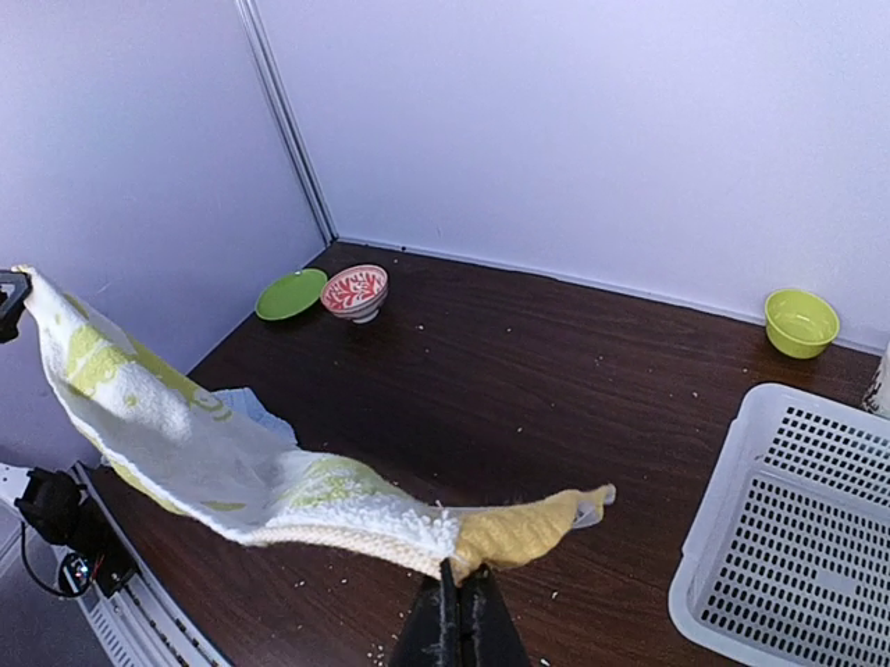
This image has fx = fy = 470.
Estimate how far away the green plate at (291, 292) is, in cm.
90.5
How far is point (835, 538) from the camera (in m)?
0.34
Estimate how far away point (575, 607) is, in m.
0.38
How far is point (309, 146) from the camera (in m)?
0.91
